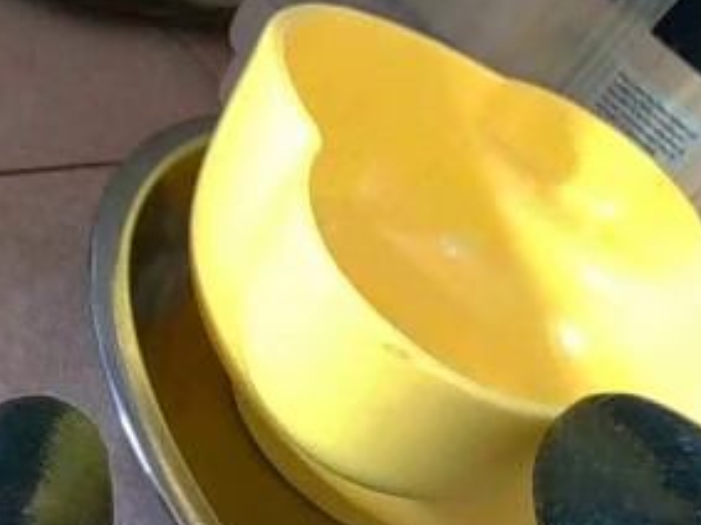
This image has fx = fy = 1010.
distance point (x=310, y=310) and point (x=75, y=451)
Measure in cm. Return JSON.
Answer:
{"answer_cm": 3.5}
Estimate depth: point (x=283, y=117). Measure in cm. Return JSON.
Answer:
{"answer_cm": 13.5}
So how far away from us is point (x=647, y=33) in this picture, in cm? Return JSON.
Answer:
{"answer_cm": 29.9}
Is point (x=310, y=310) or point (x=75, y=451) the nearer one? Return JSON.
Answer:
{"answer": "point (x=75, y=451)"}
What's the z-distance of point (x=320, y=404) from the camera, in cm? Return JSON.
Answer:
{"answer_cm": 11.4}
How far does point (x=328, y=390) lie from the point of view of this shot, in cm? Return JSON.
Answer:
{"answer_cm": 11.3}
